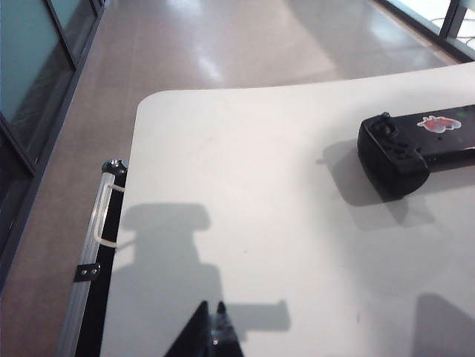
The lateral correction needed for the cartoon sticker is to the right.
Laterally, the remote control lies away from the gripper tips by 188 mm right.
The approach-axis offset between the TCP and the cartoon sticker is 336 mm.
